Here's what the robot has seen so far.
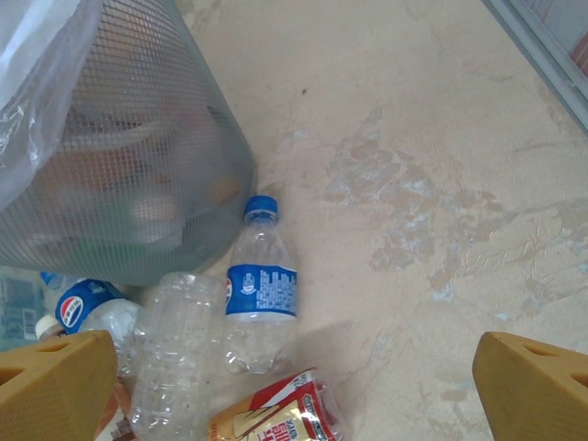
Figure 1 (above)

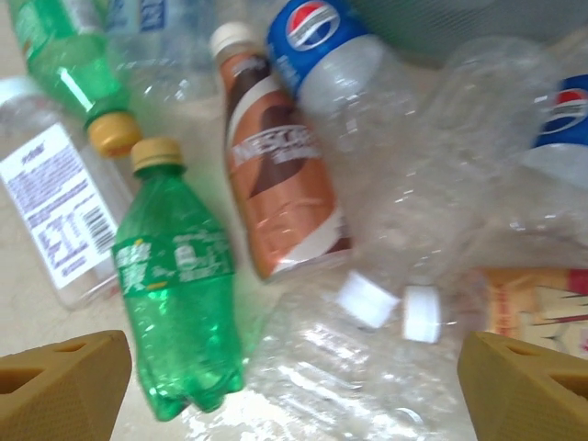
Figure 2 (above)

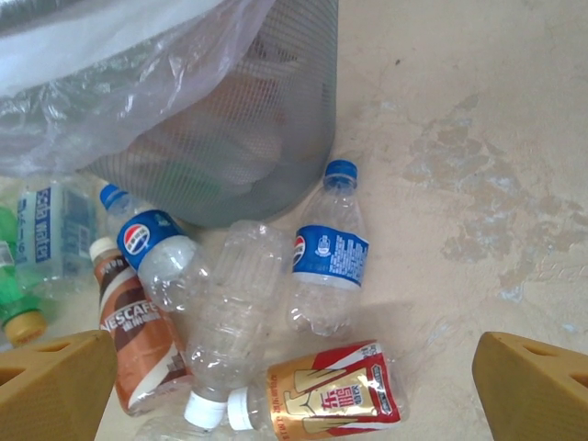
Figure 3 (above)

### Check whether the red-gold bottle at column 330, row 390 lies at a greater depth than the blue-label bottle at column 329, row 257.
Nope.

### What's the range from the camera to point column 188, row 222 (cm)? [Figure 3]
36.7 centimetres.

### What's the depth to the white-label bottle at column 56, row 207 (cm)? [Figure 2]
22.5 centimetres.

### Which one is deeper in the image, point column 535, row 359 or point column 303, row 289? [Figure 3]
Point column 303, row 289.

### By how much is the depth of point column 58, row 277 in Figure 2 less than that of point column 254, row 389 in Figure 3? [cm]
5.7 centimetres.

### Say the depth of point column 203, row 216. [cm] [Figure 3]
30.8 centimetres.

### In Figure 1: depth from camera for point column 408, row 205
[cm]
34.1 centimetres.

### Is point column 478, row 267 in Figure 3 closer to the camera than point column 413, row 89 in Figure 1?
Yep.

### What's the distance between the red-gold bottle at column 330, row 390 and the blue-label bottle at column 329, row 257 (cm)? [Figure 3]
9.8 centimetres.

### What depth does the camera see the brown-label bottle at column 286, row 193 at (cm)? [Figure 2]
18.6 centimetres.

